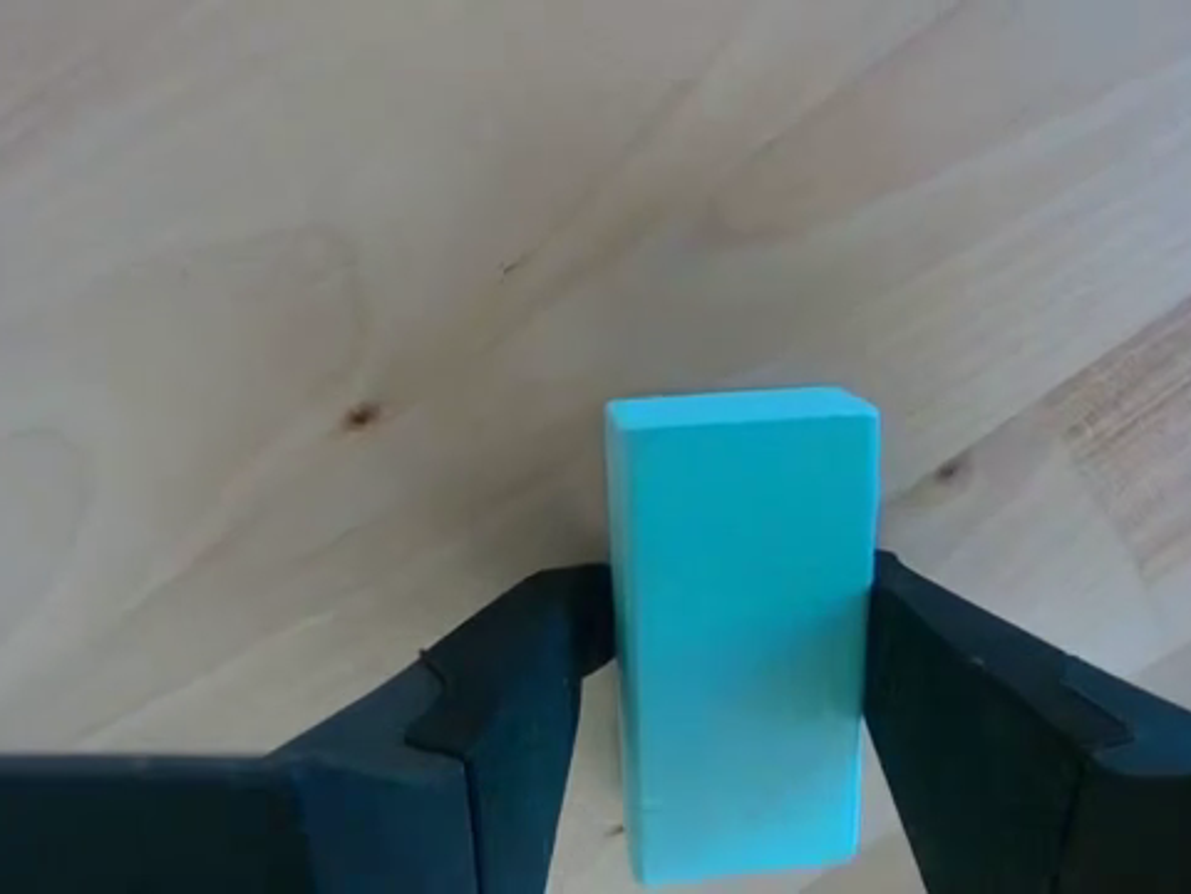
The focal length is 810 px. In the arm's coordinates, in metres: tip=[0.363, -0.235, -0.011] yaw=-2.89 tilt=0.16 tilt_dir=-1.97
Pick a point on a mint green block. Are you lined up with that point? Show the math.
Mint green block: pixel (740, 632)
Going straight down, the gripper lands at: (703, 595)
Error right in the image ≈ 0.001 m
Error up in the image ≈ 0.004 m
Image right, in the arm's axes = (cos(yaw), sin(yaw)) = (cos(-2.89), sin(-2.89)) = (-0.969, -0.249)
Image up, in the arm's axes = (-sin(yaw), cos(yaw)) = (0.249, -0.969)
Move = error right × image right + error up × image up = 0.001 × (-0.969, -0.249) + 0.004 × (0.249, -0.969) = (0.000, -0.004) m
New position = tip + move = (0.363, -0.235) + (0.000, -0.004) = (0.363, -0.239) m
Length of the move = √(0.000² + (-0.004)²) = 0.004 m
Lined up (within 0.02 m)? 0.004 < 0.02, so yes
